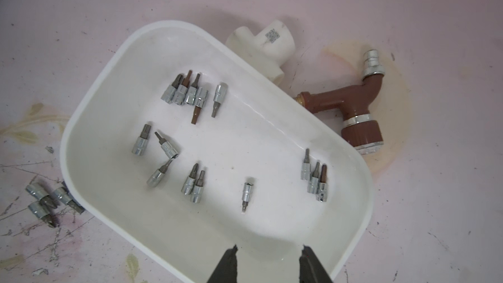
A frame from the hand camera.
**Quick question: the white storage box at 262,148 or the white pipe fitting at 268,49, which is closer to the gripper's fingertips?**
white storage box

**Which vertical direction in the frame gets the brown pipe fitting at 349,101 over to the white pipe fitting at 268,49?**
up

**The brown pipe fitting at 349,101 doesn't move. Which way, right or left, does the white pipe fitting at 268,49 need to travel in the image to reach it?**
right

